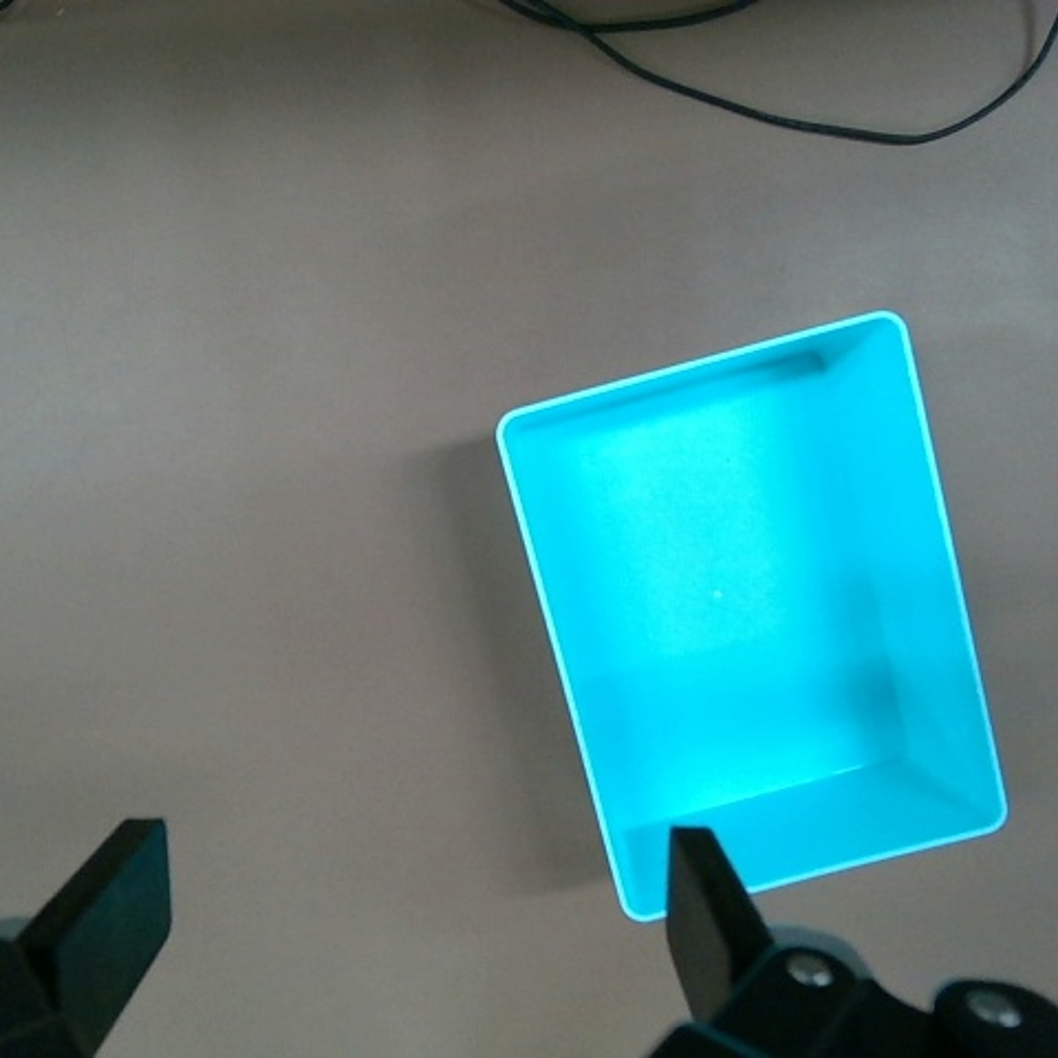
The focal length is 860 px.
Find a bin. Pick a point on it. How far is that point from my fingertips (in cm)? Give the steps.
Where the fingertips would meet: pixel (425, 843), depth ≈ 16.4 cm
Bin: pixel (805, 827), depth ≈ 55.8 cm
Forward = object depth − fingertip depth = 55.8 − 16.4 = 39.4 cm
Right of the fingertips ≈ 22.4 cm
Down from the fingertips ≈ 13.4 cm
Distance = √(forward² + right² + down²) = √(39.4² + 22.4² + 13.4²) = 47.3 cm
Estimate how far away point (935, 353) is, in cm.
57.9
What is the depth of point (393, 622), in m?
0.598
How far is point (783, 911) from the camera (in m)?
0.620
